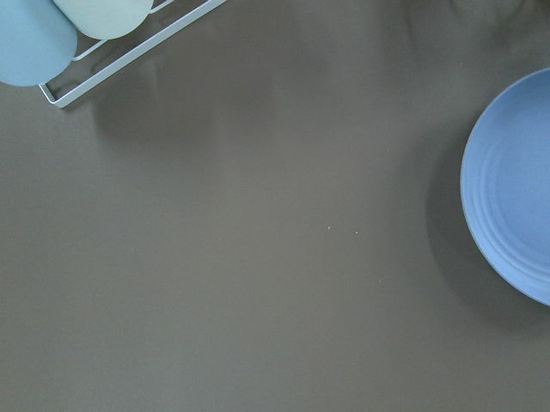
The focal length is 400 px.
- camera-to-point at (54, 161) distance: 0.403 m
- the point at (448, 354) camera range: 0.380 m
- depth reading for the point at (509, 130): 0.383 m
- sensor-to-point at (103, 43) distance: 0.406 m
